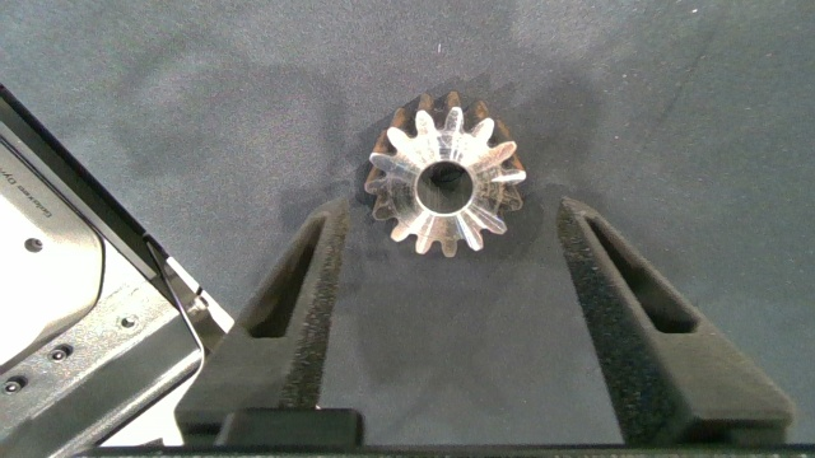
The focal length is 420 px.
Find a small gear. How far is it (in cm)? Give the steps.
Position in the image: (437, 209)
Opposite edges: (381, 136), (503, 210)
Span in the image = √((503 - 381)² + (210 - 136)²) = 143 px
Real span ≈ 3.9 cm
Depth = focal length × real span / span in the image = 420 × 3.9 / 143 = 11.5 cm
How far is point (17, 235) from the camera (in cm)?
20.0
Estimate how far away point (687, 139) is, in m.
0.126
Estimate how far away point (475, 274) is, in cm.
15.2
